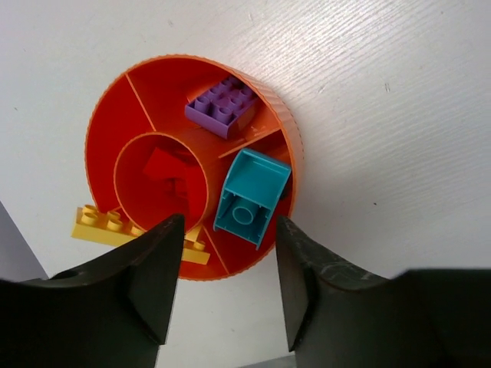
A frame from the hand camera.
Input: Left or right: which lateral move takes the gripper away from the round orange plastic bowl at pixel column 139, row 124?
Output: Right.
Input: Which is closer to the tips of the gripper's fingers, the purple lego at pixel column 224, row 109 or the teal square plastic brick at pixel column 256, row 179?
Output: The teal square plastic brick.
